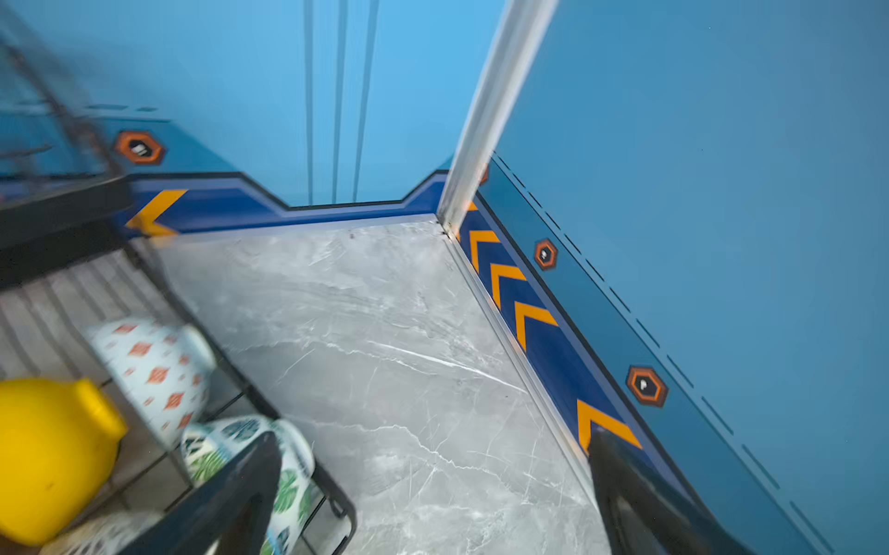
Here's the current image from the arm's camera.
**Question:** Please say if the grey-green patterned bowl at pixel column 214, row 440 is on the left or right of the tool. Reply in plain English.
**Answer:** Left for the grey-green patterned bowl at pixel column 214, row 440.

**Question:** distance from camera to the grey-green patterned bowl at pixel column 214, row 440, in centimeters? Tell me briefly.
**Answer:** Looks like 20.5 cm.

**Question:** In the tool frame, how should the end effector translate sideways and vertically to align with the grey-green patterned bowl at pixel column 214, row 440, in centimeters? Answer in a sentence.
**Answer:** You'd move 14.7 cm left and 9.7 cm down.

